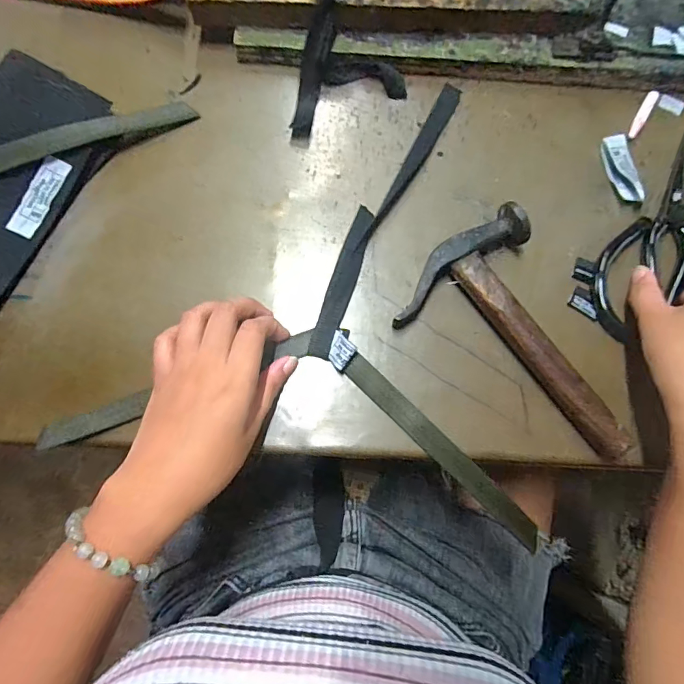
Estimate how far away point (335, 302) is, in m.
0.32
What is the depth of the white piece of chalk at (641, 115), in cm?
35.9
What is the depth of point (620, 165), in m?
0.35
